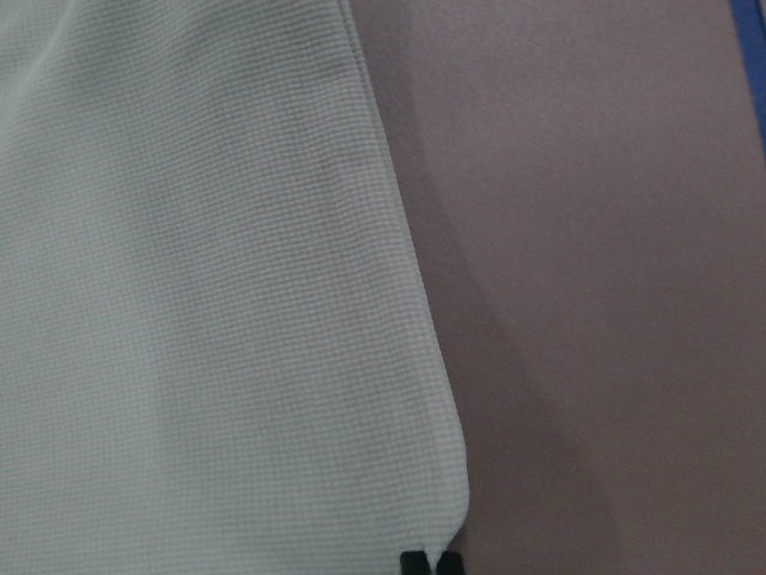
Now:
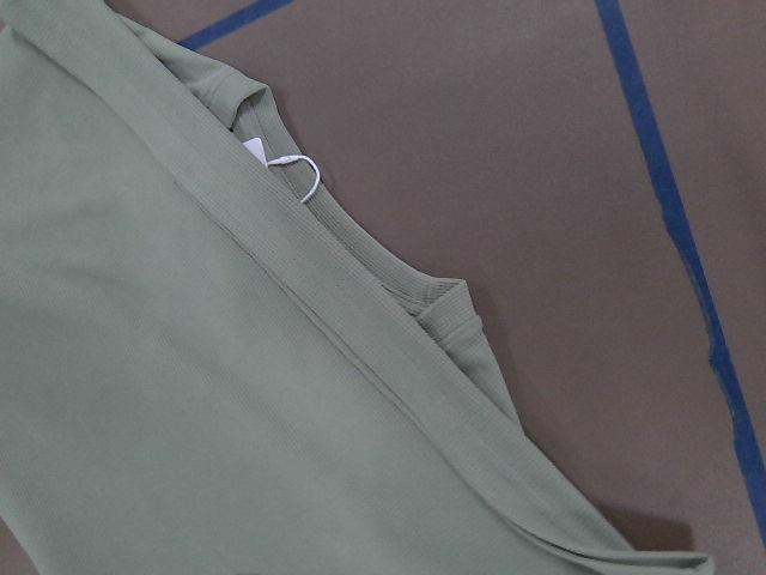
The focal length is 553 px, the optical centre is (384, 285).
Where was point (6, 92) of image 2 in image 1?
out of view
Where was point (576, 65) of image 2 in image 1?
[707, 178]
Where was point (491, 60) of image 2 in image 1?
[568, 149]
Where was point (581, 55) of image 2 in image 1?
[716, 164]
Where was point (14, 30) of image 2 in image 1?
out of view
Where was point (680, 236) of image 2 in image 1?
out of view
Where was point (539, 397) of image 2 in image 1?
out of view
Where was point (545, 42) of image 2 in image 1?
[659, 133]
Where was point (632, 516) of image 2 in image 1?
out of view
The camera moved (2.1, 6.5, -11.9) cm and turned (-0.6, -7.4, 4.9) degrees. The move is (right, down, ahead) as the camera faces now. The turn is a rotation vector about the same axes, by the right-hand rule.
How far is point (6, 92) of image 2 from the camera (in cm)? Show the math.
Same point in image 1: out of view, so can't triangulate
Depth by eye ≈ 36.5 cm
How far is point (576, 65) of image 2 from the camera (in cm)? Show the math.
Same point in image 1: (707, 178)
Lens distortion: small
Corrected for the turn = (707, 178) rotated by (0.6, 7.4, -4.9) degrees = (800, 129)
Shift in x = 800 - 576 = 224 px
Pixels from centre = 800 - 384 = 416 px
Depth = (focal length × move right - pixels from centre × move ahead) / shift = (553 × 2.1 - 416 × (-11.9)) / 224 = (1161.3 - (-4950.4)) / 224 = 6111.7 / 224 = 27.3 cm
